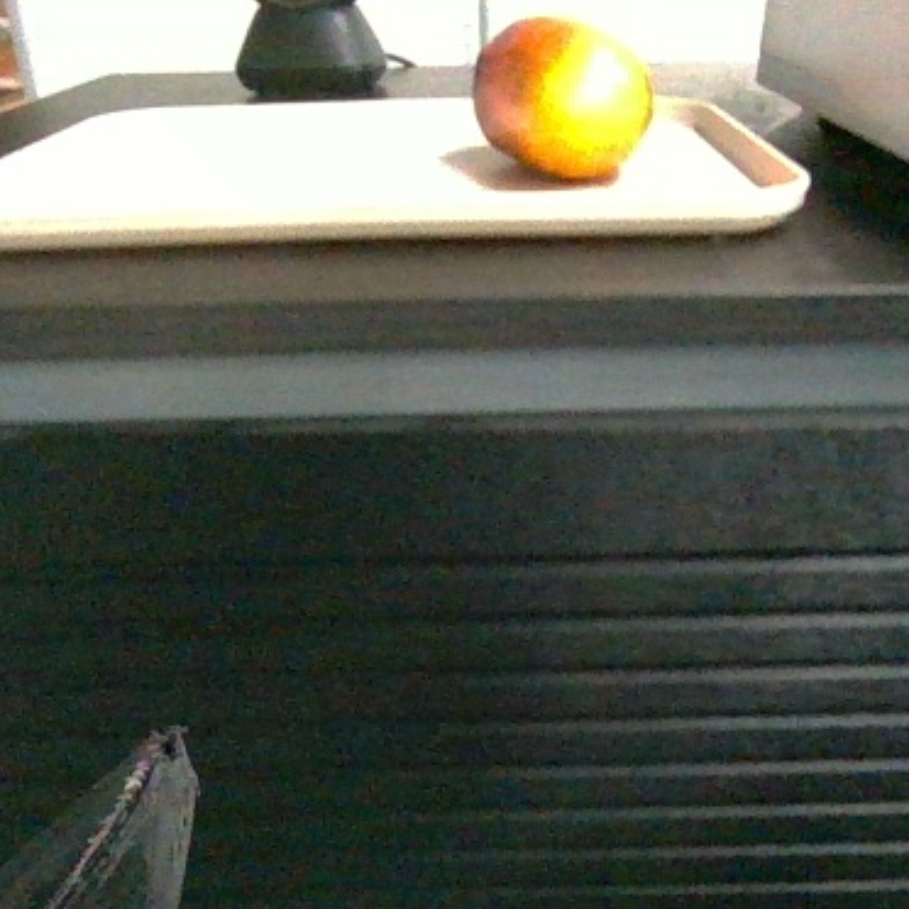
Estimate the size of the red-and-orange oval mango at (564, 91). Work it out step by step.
Actual span ≈ 5.7 cm
Endpoints: (521, 164), (601, 30)
Span in the image = √((601 - 521)² + (164 - 30)²) = 156 px
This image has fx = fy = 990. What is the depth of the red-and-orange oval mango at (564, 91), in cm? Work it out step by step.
Distance from the camera = focal length · actual span / span in the image = 990 · 5.7 / 156 = 36.2 cm
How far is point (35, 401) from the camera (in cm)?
29.3
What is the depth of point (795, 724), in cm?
33.9
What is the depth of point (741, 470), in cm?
29.4
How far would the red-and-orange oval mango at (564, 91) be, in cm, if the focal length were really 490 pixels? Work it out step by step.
Distance from the camera = focal length · actual span / span in the image = 490 · 5.7 / 156 = 17.9 cm
